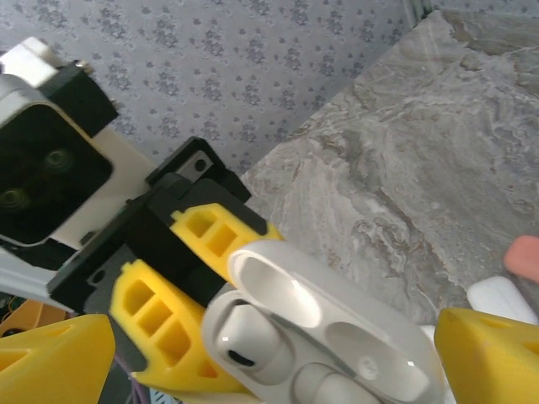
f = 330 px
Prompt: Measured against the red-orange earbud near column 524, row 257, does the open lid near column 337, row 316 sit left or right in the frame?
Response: left

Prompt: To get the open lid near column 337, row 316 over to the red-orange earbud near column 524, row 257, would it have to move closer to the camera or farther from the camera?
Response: farther

